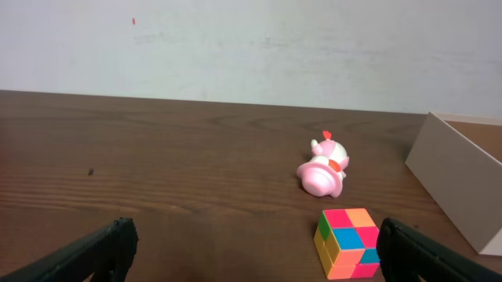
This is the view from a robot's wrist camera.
| fingertip-to-colour cube lateral offset | right 9.1 cm |
| Fingers up or down in cam image for the colour cube | down |
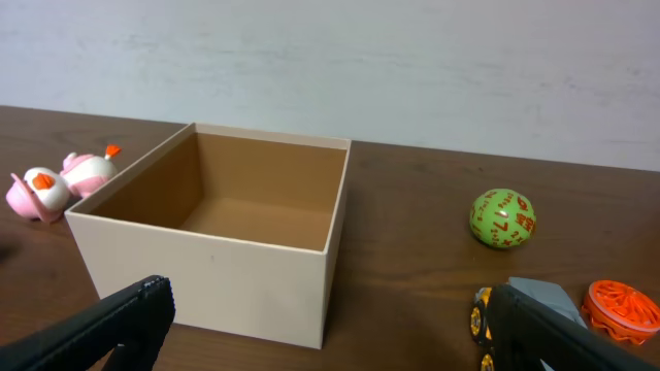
| fingertip-to-pink toy lateral offset | left 30.3 cm |
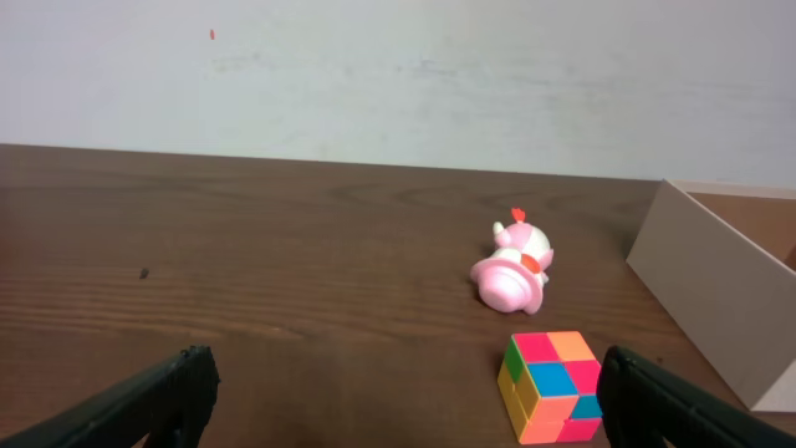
| fingertip-to-colour cube lateral offset | right 9.1 cm |
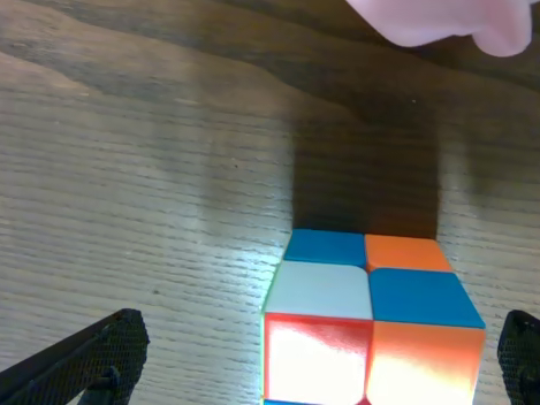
| fingertip-to-pale pink toy lateral offset | right 2.3 cm |
